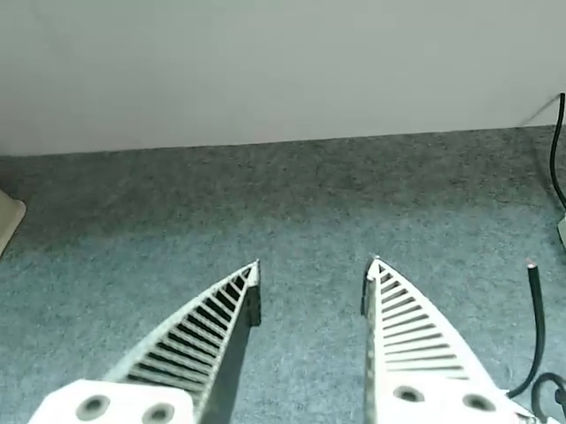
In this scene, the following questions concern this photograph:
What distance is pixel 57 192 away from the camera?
46.1 cm

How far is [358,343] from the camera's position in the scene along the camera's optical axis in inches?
13.37

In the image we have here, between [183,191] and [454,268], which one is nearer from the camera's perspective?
[454,268]

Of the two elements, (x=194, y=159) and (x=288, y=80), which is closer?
(x=288, y=80)

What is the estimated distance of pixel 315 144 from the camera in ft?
1.48

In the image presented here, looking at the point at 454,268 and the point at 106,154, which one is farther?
the point at 106,154

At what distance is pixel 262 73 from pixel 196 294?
223 millimetres

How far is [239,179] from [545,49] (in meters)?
0.32

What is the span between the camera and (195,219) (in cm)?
42.1

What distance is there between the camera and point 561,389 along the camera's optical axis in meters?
0.30

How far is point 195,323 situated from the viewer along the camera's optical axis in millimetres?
101

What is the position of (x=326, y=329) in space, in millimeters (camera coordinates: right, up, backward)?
(39, -101, -349)

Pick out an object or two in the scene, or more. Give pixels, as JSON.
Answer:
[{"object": "thin black cable", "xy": [539, 326]}]

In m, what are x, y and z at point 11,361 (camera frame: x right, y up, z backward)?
(-0.251, -0.137, -0.369)

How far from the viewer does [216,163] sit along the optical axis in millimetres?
454

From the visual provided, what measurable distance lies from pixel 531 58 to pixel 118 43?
380 millimetres

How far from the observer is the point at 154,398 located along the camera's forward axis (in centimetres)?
7.1

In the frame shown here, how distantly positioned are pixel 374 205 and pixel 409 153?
0.07 m
